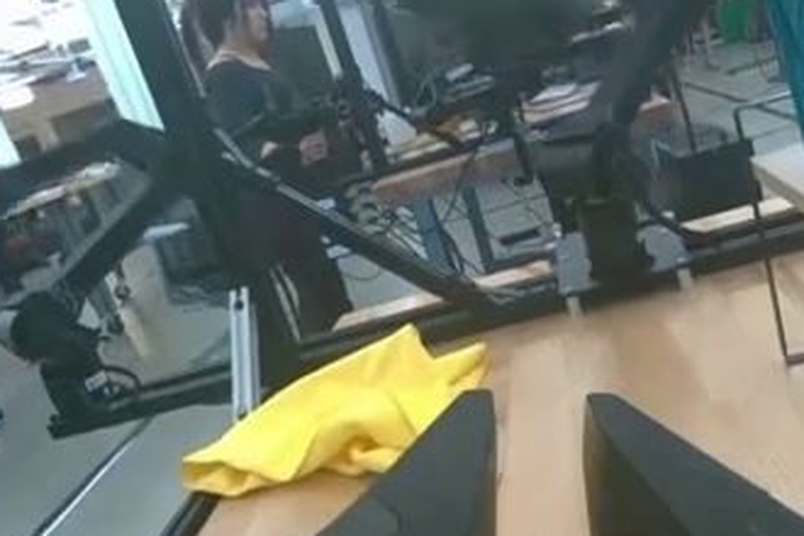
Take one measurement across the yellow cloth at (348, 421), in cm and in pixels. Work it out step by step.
True span ≈ 25.3 cm
Edges: (209, 491), (486, 353)
Span in pixels = √((486 - 209)² + (491 - 353)²) = 309 px
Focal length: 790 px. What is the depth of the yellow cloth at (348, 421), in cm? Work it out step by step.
Depth = focal length · true span / span in pixels = 790 · 25.3 / 309 = 64.7 cm
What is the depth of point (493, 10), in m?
0.603
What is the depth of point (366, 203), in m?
2.418
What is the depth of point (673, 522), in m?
0.075
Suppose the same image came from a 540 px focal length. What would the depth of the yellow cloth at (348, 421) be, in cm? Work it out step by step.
Depth = focal length · true span / span in pixels = 540 · 25.3 / 309 = 44.2 cm
